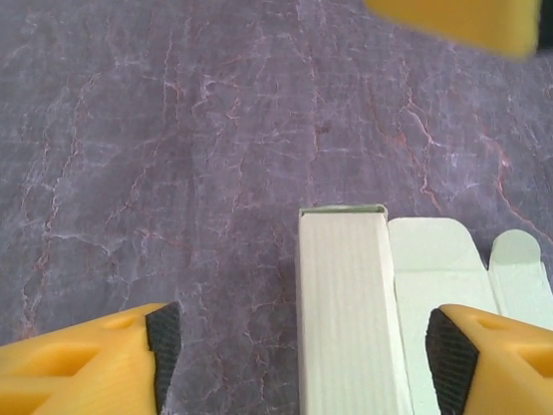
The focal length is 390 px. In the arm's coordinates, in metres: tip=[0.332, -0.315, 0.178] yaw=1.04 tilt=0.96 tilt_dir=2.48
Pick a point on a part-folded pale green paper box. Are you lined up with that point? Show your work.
Part-folded pale green paper box: pixel (374, 275)
Where the gripper would land, going straight down: (260, 361)
Error right in the image ≈ 0.038 m
Error up in the image ≈ 0.026 m
Image right, in the arm's axes = (cos(yaw), sin(yaw)) = (cos(1.04), sin(1.04)) = (0.506, 0.862)
Image up, in the arm's axes = (-sin(yaw), cos(yaw)) = (-0.862, 0.506)
Move = error right × image right + error up × image up = 0.038 × (0.506, 0.862) + 0.026 × (-0.862, 0.506) = (-0.003, 0.046) m
Target = tip + move = (0.332, -0.315) + (-0.003, 0.046) = (0.329, -0.269) m
Distance to move = √((-0.003)² + 0.046²) = 0.046 m
Lined up (within 0.02 m)? 0.046 ≥ 0.02, so no
